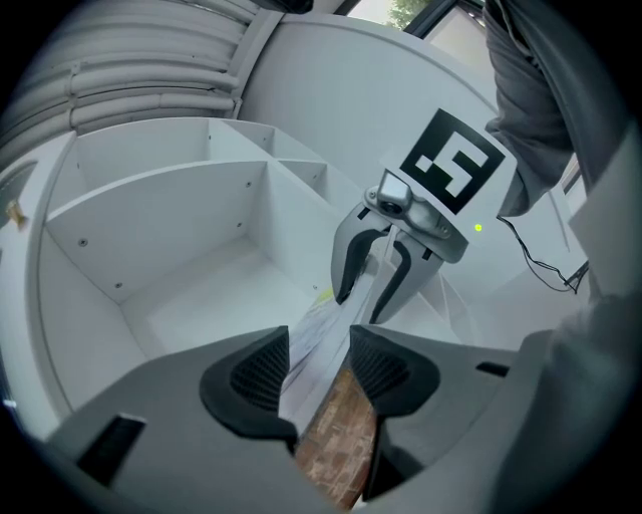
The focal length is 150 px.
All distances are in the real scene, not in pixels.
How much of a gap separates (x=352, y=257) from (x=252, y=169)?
0.278 m

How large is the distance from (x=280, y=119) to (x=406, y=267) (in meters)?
1.222

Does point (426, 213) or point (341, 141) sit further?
point (341, 141)

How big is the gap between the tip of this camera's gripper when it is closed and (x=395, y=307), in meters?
0.069

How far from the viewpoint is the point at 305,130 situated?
0.783 meters

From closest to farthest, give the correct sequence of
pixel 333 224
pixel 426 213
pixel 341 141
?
pixel 426 213 < pixel 333 224 < pixel 341 141

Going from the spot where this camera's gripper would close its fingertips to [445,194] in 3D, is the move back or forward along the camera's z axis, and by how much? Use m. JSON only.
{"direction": "back", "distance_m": 0.037}

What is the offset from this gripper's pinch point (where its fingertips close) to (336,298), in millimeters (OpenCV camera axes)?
(11, -5, 53)

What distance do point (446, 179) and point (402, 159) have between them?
31mm

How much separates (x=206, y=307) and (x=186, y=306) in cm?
4.5

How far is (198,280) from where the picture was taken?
29.7 cm

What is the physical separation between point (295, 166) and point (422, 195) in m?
0.382

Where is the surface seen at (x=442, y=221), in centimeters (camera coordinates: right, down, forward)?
(9.4, -2.6, 9.5)

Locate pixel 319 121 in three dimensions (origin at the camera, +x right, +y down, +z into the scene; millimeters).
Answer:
(3, -791, 723)

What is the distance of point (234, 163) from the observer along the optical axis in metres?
0.227

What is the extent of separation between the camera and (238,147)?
0.309 meters

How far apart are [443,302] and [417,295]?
0.179 meters

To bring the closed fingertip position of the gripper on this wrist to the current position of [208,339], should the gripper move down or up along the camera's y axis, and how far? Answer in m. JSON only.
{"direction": "down", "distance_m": 0.120}

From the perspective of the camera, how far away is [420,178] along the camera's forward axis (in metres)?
0.080

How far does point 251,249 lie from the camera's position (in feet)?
1.387

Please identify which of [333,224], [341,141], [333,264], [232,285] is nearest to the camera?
[333,264]

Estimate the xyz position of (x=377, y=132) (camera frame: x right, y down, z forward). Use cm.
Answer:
(30.0, -63.4, 61.9)

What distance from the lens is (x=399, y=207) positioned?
101 mm

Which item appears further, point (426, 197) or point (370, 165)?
point (370, 165)

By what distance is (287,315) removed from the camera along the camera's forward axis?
368 mm

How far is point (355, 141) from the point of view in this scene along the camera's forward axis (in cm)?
69.2

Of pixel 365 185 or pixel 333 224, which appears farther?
pixel 365 185
